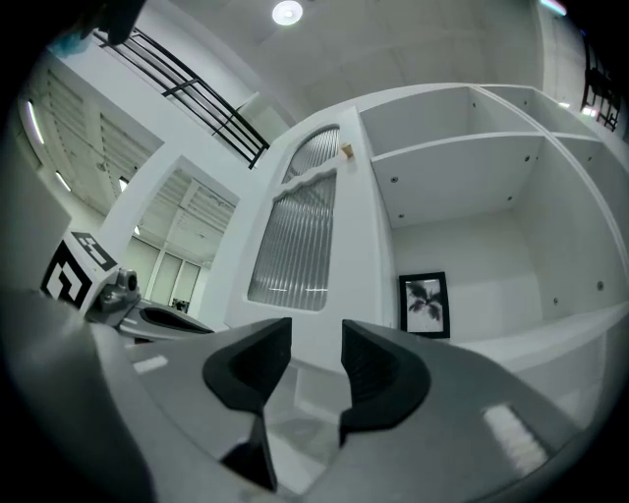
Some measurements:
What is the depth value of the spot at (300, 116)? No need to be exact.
That's 268 cm.
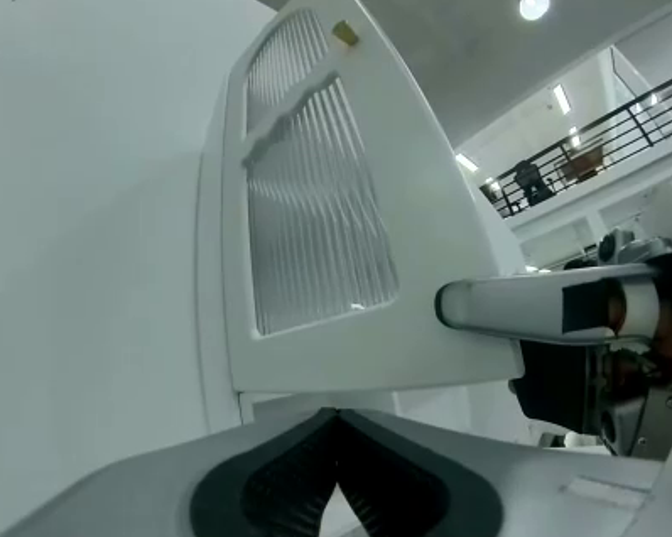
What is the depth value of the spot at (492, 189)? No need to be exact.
That's 452 cm.
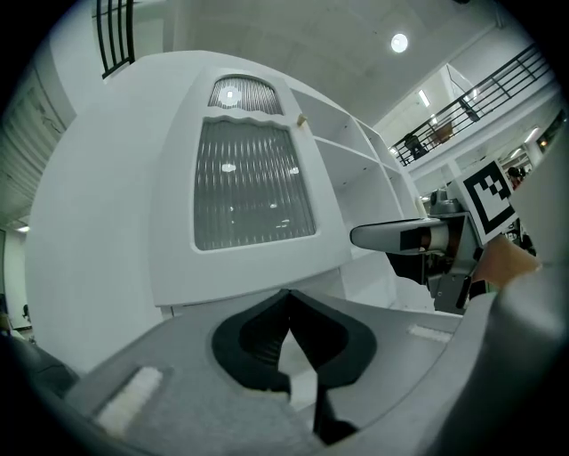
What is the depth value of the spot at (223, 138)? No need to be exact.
That's 20 cm.
